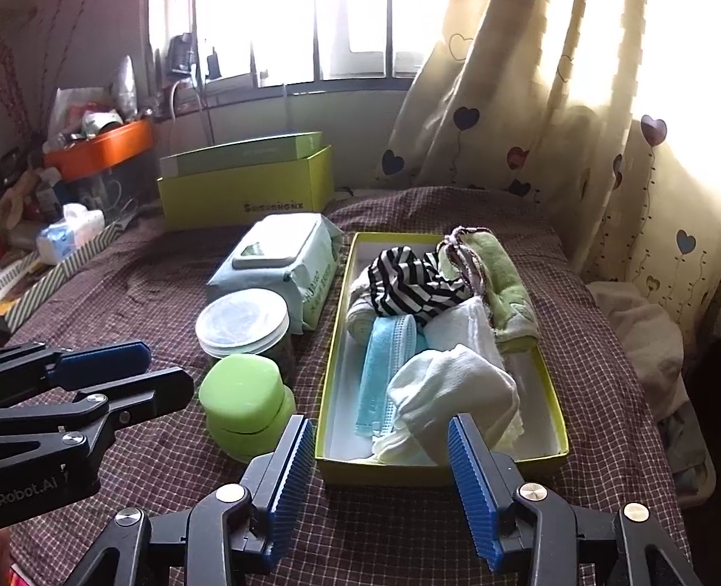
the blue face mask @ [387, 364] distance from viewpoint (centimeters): 23.1
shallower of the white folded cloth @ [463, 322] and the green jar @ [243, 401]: green jar
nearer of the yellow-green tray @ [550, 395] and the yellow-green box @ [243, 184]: yellow-green tray
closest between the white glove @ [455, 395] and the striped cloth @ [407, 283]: white glove
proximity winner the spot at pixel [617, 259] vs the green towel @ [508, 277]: green towel @ [508, 277]
